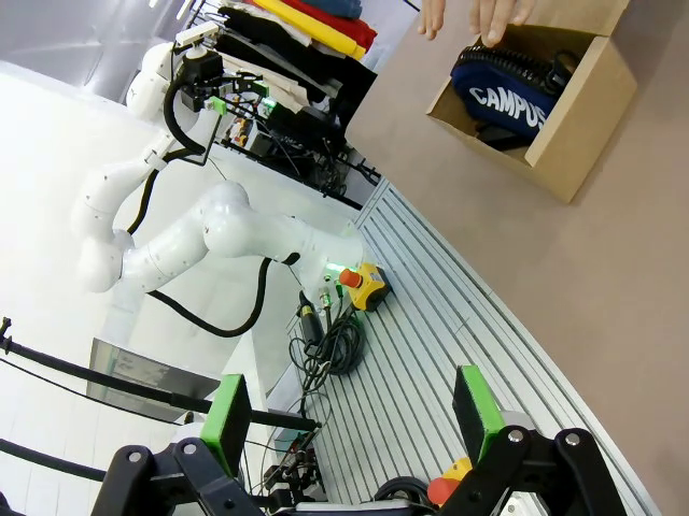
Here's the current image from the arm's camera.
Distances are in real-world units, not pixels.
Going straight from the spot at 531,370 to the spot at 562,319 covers 0.18m.
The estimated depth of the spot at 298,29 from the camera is 1.58m.
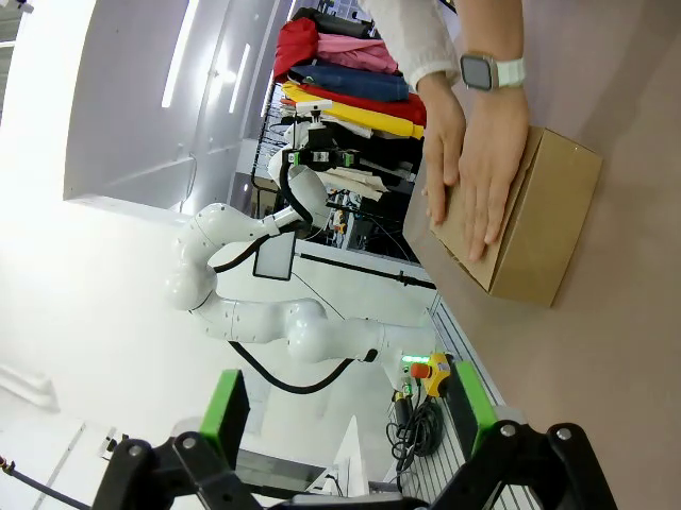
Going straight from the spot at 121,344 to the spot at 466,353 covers 2.15m.
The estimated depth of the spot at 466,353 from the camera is 0.83m.
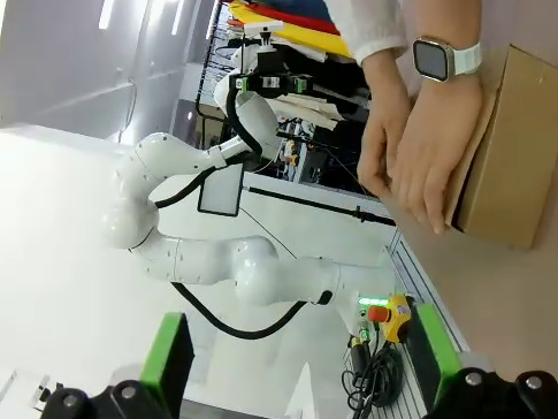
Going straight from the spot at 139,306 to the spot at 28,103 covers 1.44m.
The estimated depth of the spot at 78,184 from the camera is 1.98m.
